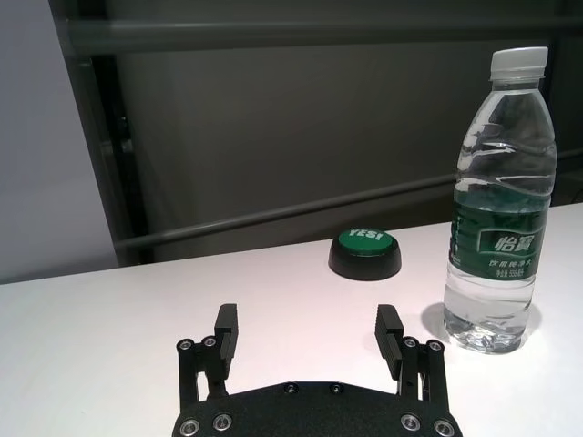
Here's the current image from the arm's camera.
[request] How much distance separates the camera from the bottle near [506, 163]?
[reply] roughly 239 millimeters
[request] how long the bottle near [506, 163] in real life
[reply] roughly 223 millimeters
